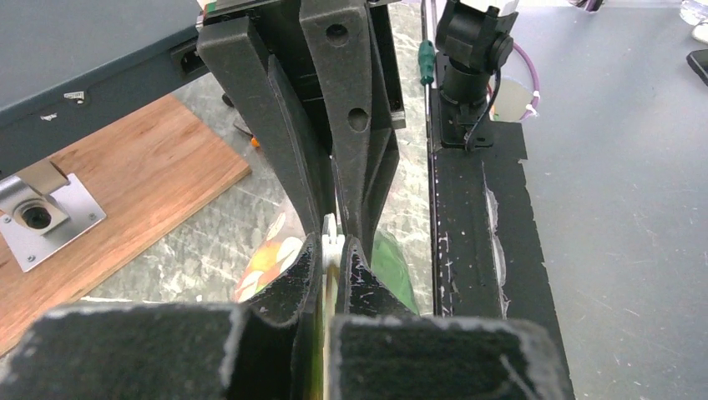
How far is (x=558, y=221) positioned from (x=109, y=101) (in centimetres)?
45.0

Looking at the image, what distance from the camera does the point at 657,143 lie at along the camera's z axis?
1.581ft

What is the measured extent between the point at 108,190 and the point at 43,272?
0.378 ft

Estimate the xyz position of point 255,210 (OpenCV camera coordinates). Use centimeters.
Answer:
(-12.3, 1.0, 45.1)

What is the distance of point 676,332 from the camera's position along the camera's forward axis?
1.165 ft

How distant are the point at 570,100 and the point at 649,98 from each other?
0.382 ft

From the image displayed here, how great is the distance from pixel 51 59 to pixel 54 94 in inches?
0.77

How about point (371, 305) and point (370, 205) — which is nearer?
point (371, 305)

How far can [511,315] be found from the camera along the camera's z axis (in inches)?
14.51

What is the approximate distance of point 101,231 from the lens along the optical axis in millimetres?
429

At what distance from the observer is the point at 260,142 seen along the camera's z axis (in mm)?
150

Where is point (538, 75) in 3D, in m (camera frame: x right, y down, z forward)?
(0.290, -0.199, 0.559)

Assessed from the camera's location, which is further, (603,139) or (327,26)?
(603,139)

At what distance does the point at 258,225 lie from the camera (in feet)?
1.443

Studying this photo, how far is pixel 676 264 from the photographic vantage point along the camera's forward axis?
39.2 cm

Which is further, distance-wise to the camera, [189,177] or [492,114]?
[492,114]

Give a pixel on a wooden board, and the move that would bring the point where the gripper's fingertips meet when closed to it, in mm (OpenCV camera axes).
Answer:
(125, 175), offset (-294, -53, 322)

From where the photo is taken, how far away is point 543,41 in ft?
1.979
